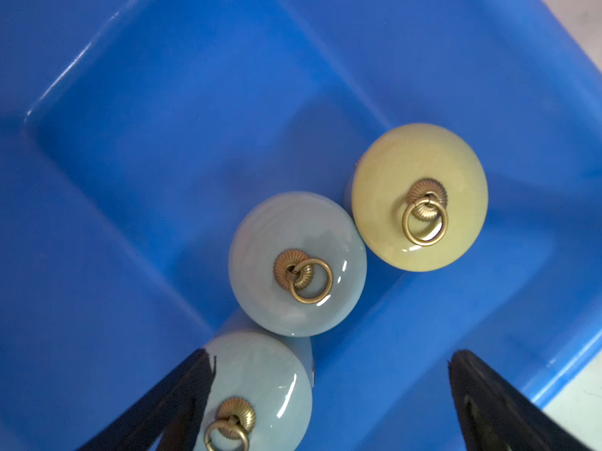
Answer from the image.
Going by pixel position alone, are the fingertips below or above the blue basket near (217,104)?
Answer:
The fingertips appear below the blue basket near (217,104) in the photo.
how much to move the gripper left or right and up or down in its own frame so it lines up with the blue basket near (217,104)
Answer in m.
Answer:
The alignment correction needed for the blue basket near (217,104) in the end effector's frame is 0.101 metres left and 0.074 metres up.
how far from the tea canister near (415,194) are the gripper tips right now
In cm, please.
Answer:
The tea canister near (415,194) is located 8.8 centimetres from the end effector's fingertips.
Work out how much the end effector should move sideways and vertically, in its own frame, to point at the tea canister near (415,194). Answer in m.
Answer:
The alignment correction needed for the tea canister near (415,194) in the gripper frame is 0.046 metres right and 0.039 metres up.
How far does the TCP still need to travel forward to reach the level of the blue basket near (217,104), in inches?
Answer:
Along the tool axis, the blue basket near (217,104) sits beyond the tool tip by 7.2 inches.
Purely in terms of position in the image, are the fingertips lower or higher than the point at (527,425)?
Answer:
In the image, the fingertips appear higher than the point at (527,425).
